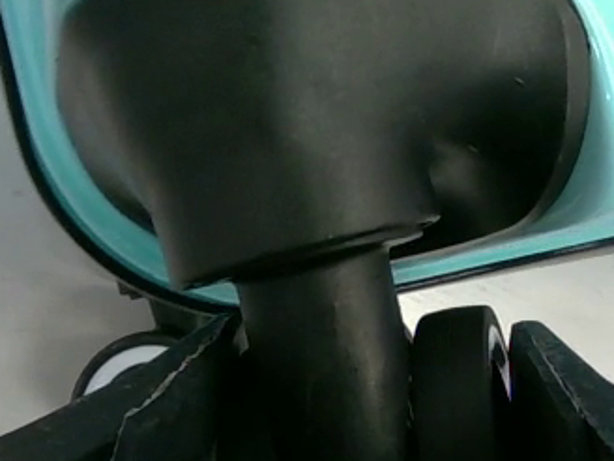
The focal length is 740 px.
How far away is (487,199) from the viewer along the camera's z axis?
117 millimetres

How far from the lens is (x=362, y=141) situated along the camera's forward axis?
10.2cm

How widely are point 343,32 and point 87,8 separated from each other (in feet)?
0.112

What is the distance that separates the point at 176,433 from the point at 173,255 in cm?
2.5

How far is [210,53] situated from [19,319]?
0.235 meters

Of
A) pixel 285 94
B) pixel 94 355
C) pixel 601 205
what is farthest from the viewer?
pixel 94 355

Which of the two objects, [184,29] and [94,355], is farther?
[94,355]

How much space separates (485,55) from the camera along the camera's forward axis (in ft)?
0.353

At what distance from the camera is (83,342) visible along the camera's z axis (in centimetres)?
30.9

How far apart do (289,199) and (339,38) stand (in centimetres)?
2.3

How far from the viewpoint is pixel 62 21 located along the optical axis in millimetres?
105

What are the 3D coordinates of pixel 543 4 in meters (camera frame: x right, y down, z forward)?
(0.036, -0.034, 0.108)

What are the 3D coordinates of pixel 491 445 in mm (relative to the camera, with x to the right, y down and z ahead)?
(28, 33, 109)

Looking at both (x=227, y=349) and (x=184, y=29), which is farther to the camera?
(x=227, y=349)

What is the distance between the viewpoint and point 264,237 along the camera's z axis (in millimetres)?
100

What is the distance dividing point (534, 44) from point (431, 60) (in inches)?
0.68

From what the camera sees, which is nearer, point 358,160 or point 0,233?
point 358,160

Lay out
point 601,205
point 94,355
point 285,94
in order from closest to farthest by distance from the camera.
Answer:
point 285,94 < point 601,205 < point 94,355

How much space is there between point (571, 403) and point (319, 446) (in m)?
0.037

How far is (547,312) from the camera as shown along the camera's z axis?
37.6 cm

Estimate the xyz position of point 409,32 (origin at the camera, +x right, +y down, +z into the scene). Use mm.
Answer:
(15, -28, 104)

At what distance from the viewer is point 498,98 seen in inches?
4.33

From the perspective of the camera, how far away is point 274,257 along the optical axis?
0.330 ft
